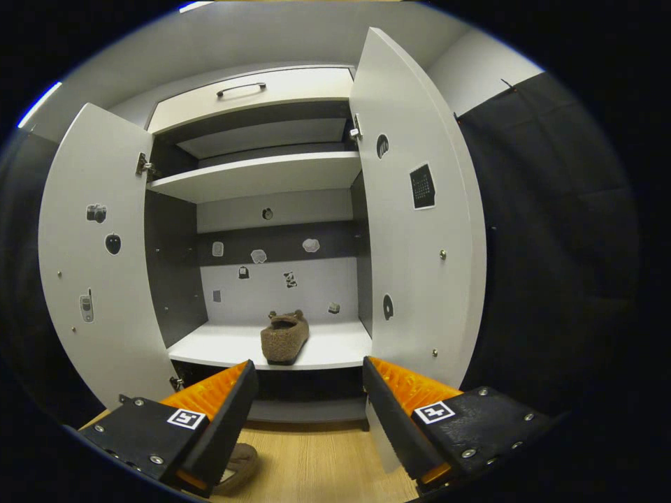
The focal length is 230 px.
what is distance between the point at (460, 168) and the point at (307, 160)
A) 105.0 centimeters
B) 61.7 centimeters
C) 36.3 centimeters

C

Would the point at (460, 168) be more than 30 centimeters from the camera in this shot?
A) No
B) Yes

A

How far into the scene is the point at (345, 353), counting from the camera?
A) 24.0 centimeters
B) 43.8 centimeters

B

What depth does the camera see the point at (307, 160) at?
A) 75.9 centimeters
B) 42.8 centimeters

B

